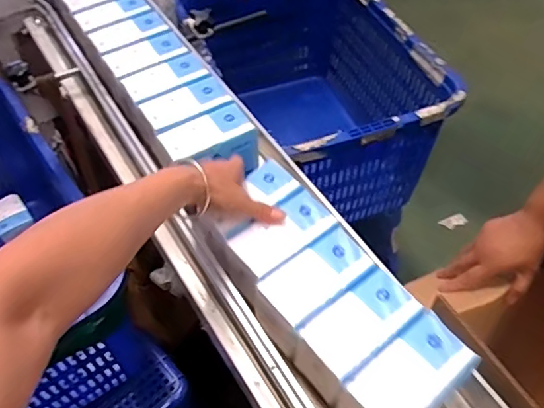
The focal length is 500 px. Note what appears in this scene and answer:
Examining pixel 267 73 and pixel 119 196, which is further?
pixel 267 73

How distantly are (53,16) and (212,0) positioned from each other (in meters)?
0.54

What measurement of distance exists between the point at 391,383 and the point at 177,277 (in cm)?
32.3

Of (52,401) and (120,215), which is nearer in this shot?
(120,215)

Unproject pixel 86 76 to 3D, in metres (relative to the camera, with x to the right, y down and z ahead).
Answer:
(-0.300, -0.205, 0.837)

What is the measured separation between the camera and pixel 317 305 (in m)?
0.51

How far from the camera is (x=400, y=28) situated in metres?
1.25

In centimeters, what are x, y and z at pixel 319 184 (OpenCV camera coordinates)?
(10.4, -4.1, 110.0)

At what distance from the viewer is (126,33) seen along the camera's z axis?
0.83 m

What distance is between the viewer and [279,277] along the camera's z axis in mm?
526

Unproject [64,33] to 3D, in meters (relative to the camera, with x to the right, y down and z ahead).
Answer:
(-0.373, -0.305, 0.935)

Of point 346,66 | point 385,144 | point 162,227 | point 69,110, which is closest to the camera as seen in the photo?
point 162,227

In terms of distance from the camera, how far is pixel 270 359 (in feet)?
1.70

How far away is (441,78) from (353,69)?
0.45 meters

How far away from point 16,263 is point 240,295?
27.4 centimetres

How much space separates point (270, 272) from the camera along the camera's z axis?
53.0 cm

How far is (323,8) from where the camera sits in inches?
61.35

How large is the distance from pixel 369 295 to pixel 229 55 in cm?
121.6

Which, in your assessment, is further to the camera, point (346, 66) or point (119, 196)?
point (346, 66)

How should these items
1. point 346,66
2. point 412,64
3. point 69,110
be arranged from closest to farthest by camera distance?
point 69,110 < point 412,64 < point 346,66

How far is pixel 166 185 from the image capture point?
18.30 inches

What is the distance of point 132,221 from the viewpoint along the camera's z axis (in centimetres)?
42.0

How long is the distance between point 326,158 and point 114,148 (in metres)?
0.42
